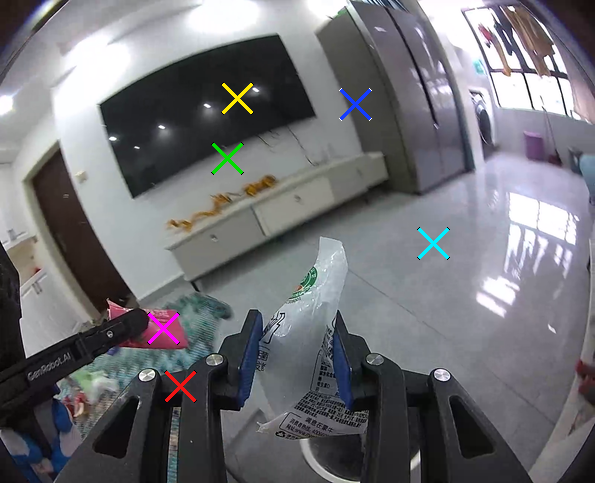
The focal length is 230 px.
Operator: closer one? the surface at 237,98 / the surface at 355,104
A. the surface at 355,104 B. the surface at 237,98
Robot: B
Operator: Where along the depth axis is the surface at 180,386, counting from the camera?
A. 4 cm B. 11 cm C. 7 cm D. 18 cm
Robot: C
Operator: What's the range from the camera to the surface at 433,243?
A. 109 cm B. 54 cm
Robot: A
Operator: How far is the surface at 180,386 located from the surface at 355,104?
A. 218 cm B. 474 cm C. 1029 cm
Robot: A
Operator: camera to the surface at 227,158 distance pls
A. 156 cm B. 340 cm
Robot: A
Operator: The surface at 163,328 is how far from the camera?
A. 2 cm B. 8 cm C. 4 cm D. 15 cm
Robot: D
